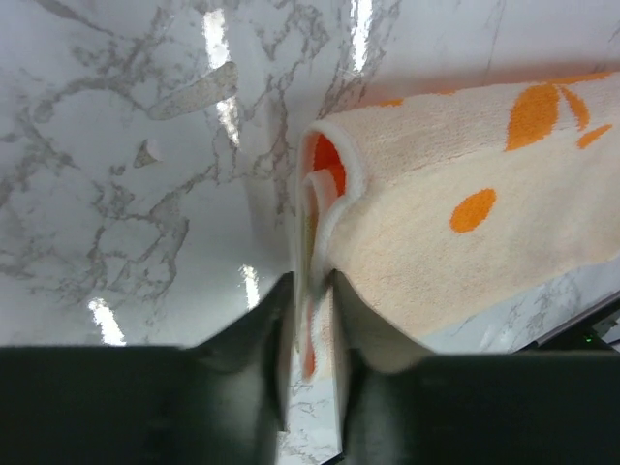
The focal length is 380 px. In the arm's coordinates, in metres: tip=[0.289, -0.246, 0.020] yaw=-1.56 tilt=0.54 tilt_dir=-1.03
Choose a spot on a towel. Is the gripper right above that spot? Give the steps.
Towel: at (450, 201)
Going straight down, the gripper lands at: (311, 281)
Gap right in the image ≈ 0.063 m
Gap up in the image ≈ 0.021 m
Image right, in the arm's axes = (cos(yaw), sin(yaw)) = (cos(-1.56), sin(-1.56)) = (0.011, -1.000)
Image up, in the arm's axes = (-sin(yaw), cos(yaw)) = (1.000, 0.011)
Move = gap right × image right + gap up × image up = 0.063 × (0.011, -1.000) + 0.021 × (1.000, 0.011) = (0.022, -0.063) m
New position = tip + move = (0.289, -0.246) + (0.022, -0.063) = (0.311, -0.309) m
Length of the move = √(0.022² + (-0.063)²) = 0.067 m
Lined up (within 0.02 m)? 0.067 ≥ 0.02, so no
